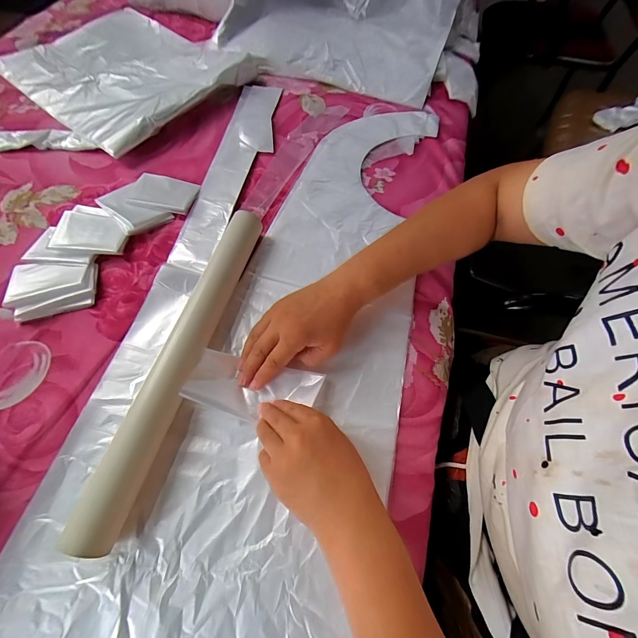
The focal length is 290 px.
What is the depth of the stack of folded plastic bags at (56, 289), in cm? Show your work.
Edge pixels: (6, 293), (96, 292)
Actual size ≈ 10.7 cm
Size in the image = √((96 - 6)² + (293 - 292)²) = 90 px
Depth = focal length · actual size / size in the image = 290 · 10.7 / 90 = 34.5 cm
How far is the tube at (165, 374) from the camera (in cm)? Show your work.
Edge pixels: (252, 212), (79, 558)
Actual size ≈ 40.0 cm
Size in the image = √((252 - 79)² + (558 - 212)²) = 387 px
Depth = focal length · actual size / size in the image = 290 · 40.0 / 387 = 30.0 cm
